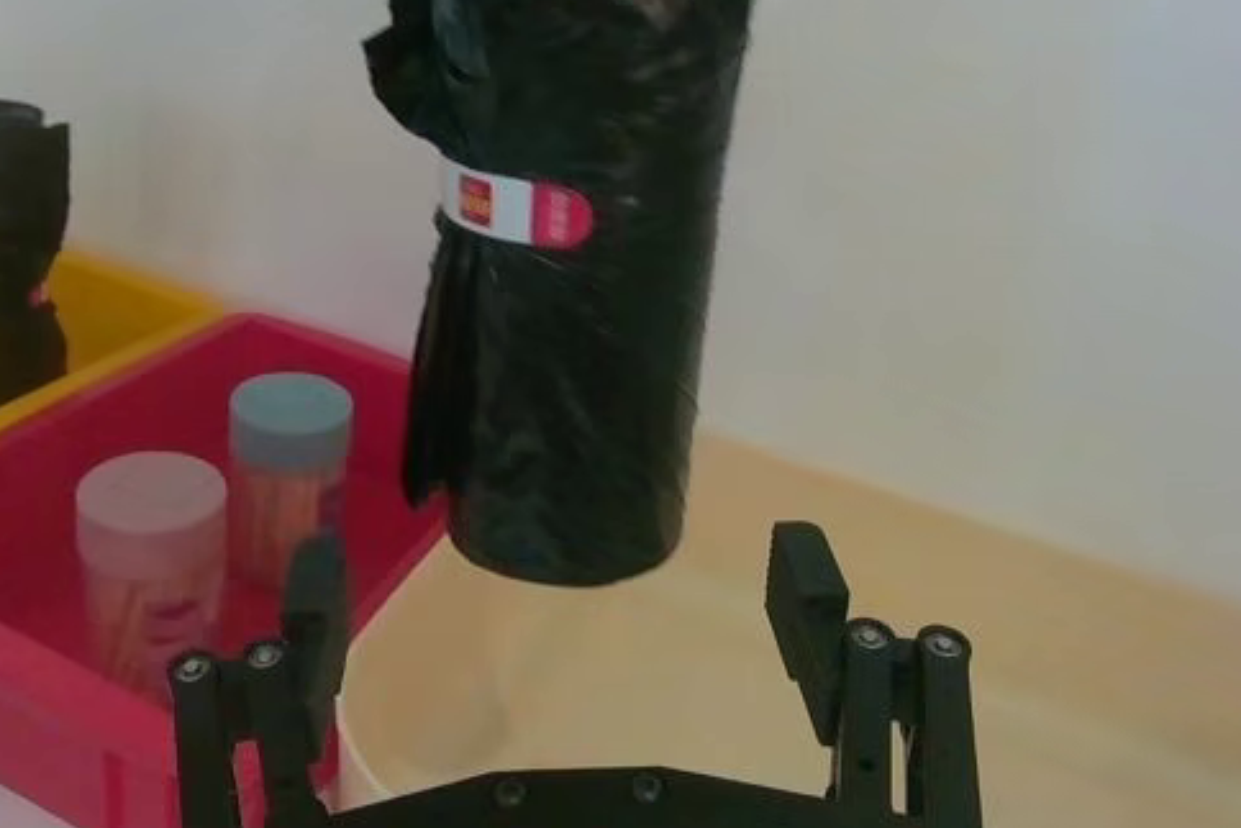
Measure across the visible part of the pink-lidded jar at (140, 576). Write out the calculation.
Physical size ≈ 4.6 cm
Edges: (85, 576), (224, 576)
Size in the image = 224 - 85 = 139 px
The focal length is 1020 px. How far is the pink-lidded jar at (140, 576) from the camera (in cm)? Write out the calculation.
Distance = focal length · physical size / size in the image = 1020 · 4.6 / 139 = 33.8 cm
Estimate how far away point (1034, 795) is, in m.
0.39
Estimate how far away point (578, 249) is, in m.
0.15
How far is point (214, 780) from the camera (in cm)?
12.8
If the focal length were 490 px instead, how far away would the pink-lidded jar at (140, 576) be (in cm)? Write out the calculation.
Distance = focal length · physical size / size in the image = 490 · 4.6 / 139 = 16.2 cm
